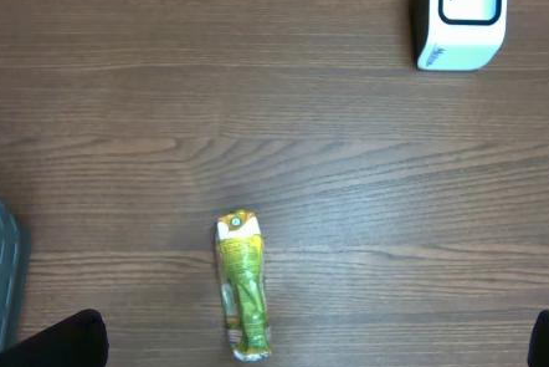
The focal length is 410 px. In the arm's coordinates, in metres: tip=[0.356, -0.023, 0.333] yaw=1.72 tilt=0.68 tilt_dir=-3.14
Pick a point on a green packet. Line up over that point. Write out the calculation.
Green packet: pixel (239, 238)
Where the gripper would land: (271, 290)
Error right in the picture ≈ -0.032 m
Error up in the picture ≈ 0.048 m
Picture right, in the arm's axes = (cos(yaw), sin(yaw)) = (cos(1.72), sin(1.72)) = (-0.149, 0.989)
Picture up, in the arm's axes = (-sin(yaw), cos(yaw)) = (-0.989, -0.149)
Move = error right · picture right + error up · picture up = -0.032 · (-0.149, 0.989) + 0.048 · (-0.989, -0.149) = (-0.043, -0.039) m
Goal = tip + move = (0.356, -0.023) + (-0.043, -0.039) = (0.313, -0.062) m
Length of the move = √((-0.043)² + (-0.039)²) = 0.058 m
Lined up already (within 0.02 m)? 0.058 ≥ 0.02, so no
